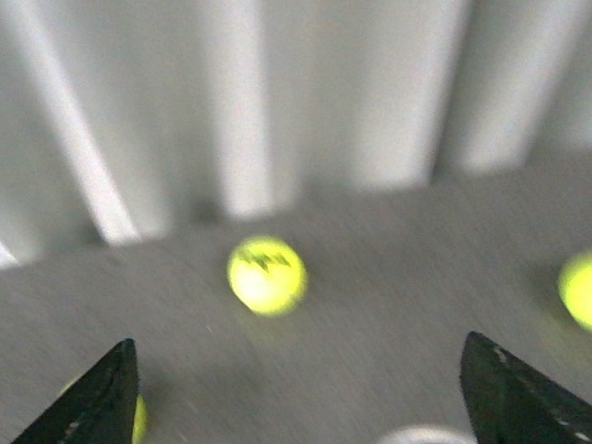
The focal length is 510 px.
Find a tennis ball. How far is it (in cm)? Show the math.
Pixel: (264, 269)
Edges: (242, 300), (292, 250)
Size in the image = sqrt((292 - 242)^2 + (300 - 250)^2) = 71 px
True size: about 7.0 cm
Distance = focal length * true size / size in the image = 510 * 7.0 / 71 = 50.3 cm
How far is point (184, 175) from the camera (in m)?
0.511
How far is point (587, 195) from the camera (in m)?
0.597
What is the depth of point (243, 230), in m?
0.586
